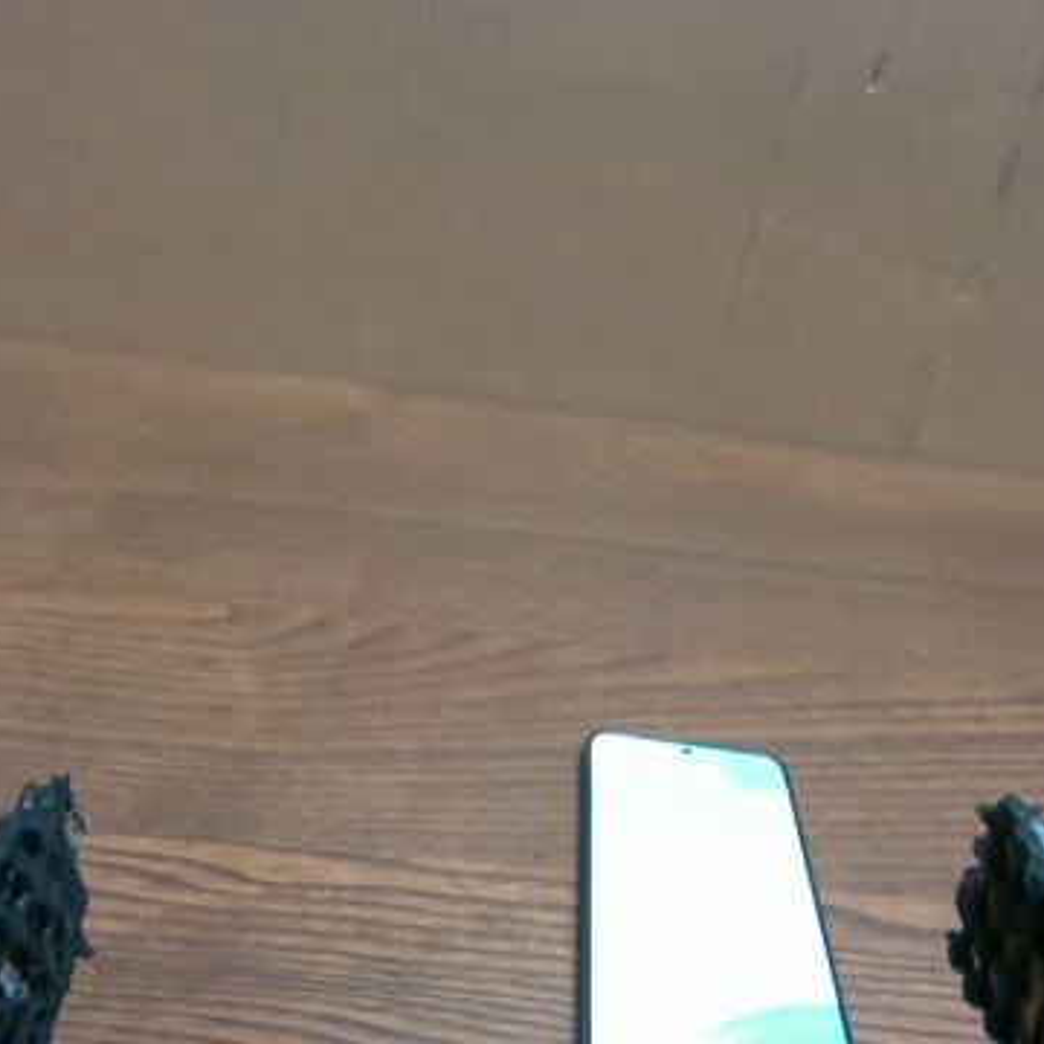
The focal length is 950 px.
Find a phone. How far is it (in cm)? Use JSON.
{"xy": [703, 961], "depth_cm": 27.6}
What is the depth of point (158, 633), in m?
0.372
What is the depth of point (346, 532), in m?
0.457
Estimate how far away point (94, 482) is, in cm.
46.1
